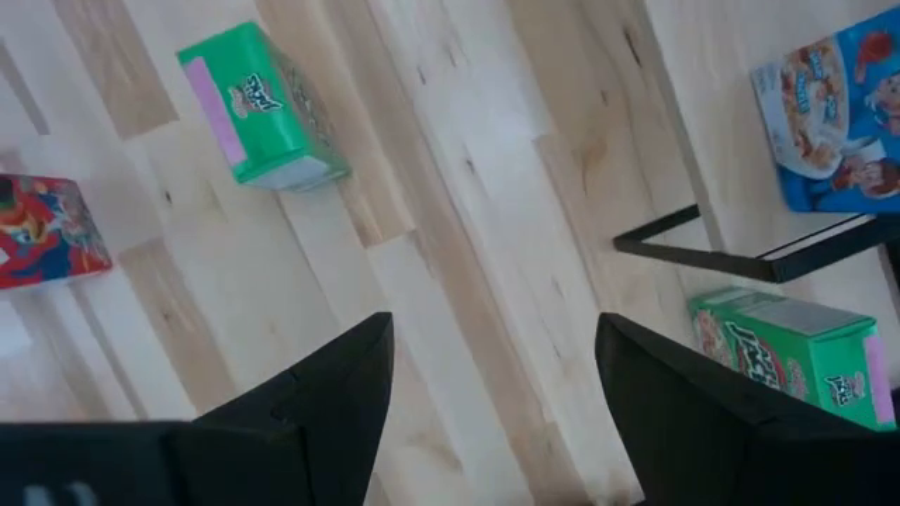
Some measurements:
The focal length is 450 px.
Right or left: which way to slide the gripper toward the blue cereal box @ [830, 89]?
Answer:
right
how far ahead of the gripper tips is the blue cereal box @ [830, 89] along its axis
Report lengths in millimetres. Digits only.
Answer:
96
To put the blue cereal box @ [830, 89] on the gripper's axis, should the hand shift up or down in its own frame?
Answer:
up
